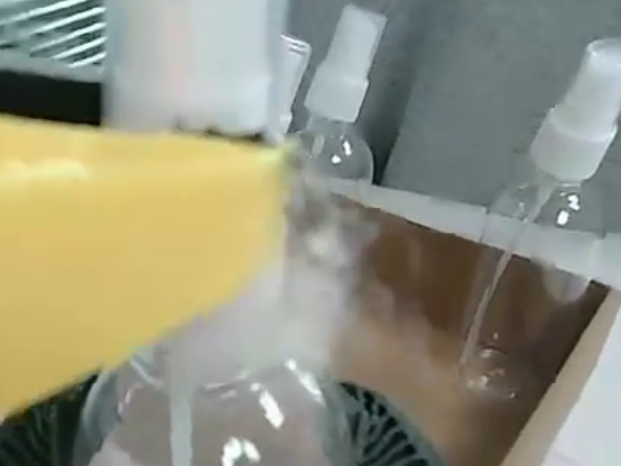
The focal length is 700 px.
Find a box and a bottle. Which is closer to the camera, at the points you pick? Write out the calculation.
Box: at (398, 346), depth ≈ 36.5 cm
Bottle: at (335, 150), depth ≈ 32.7 cm
Compare the depths: 32.7 < 36.5
Closer to the camera: bottle
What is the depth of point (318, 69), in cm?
30.4
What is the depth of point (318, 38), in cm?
49.3
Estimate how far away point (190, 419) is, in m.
0.102
